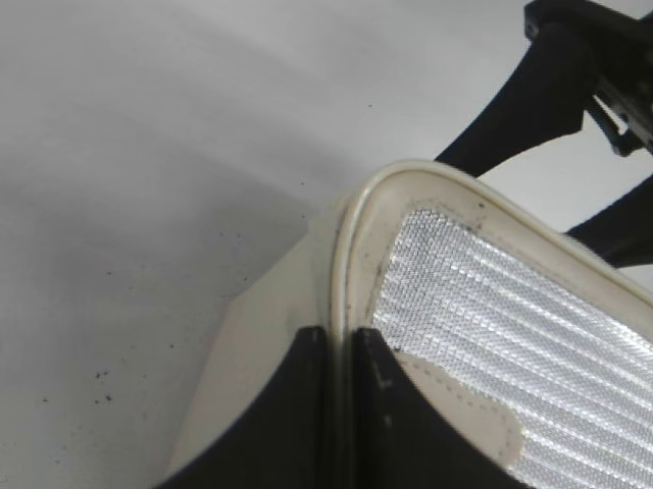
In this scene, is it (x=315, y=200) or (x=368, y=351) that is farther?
(x=315, y=200)

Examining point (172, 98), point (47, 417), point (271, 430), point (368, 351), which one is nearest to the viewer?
point (271, 430)

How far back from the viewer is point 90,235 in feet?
0.768

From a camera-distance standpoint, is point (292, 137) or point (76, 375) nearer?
point (76, 375)

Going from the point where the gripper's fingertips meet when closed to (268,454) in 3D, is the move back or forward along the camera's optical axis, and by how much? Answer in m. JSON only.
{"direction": "back", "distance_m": 0.051}

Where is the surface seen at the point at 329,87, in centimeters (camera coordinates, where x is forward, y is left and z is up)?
(31.7, -0.2, 8.9)

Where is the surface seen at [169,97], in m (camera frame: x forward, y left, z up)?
(0.275, 0.085, 0.071)

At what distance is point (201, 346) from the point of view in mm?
238

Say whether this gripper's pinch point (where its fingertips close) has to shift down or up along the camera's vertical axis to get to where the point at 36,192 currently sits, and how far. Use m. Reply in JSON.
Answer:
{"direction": "up", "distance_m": 0.048}

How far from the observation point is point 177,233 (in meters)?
0.249

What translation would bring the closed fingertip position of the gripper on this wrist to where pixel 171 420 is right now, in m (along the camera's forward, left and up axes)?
(0.103, 0.071, -0.053)

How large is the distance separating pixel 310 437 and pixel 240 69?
0.848ft

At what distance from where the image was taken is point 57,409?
0.686ft

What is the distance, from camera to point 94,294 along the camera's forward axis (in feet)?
0.746

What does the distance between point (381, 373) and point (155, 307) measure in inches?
6.59

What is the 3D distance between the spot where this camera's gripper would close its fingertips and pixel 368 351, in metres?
0.021

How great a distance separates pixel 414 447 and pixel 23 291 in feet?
0.667

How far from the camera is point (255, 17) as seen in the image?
31.5 cm

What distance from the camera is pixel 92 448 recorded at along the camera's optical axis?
0.209 meters

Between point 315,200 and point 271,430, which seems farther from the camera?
point 315,200

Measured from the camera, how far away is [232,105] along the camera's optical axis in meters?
0.287

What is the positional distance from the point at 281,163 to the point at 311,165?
1.9cm

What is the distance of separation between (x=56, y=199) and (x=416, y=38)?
0.257m

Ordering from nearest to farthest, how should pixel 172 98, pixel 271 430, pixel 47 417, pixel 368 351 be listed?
pixel 271 430 → pixel 368 351 → pixel 47 417 → pixel 172 98

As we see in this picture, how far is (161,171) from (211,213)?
0.033 m

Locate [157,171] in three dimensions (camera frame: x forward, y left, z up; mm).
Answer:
(257, 86, 29)

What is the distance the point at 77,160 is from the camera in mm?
244
